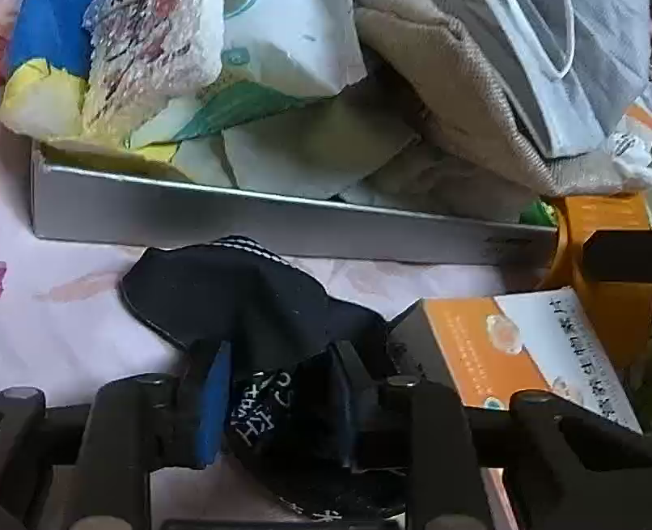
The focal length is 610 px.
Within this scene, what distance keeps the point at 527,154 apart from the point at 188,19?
0.346ft

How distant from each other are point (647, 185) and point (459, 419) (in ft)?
0.621

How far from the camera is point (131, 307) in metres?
0.163

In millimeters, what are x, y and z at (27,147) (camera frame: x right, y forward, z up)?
(-94, 171, 36)

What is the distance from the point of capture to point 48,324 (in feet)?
0.488

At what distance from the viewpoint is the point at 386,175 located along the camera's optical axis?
203mm

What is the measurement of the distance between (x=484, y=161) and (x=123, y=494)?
0.154 meters

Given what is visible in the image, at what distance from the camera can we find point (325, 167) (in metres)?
0.198

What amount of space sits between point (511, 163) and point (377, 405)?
0.103 meters

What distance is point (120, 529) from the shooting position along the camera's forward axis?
0.060 m

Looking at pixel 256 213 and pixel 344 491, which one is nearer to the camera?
pixel 344 491

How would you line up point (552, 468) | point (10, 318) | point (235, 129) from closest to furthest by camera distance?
1. point (552, 468)
2. point (10, 318)
3. point (235, 129)

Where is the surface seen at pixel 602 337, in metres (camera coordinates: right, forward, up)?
(0.106, 0.214, -0.029)

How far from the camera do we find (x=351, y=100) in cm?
20.4

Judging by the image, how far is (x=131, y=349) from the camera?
0.157 metres

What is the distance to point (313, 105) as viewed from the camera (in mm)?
204

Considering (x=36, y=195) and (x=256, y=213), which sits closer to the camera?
(x=36, y=195)

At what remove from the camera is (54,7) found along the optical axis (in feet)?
0.568

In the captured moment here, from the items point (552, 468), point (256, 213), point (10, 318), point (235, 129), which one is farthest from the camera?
point (235, 129)

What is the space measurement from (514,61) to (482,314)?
7.8cm

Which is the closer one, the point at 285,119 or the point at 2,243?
the point at 2,243

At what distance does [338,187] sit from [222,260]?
0.054 m

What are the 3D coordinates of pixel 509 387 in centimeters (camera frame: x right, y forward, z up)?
(5.3, 16.7, -3.6)
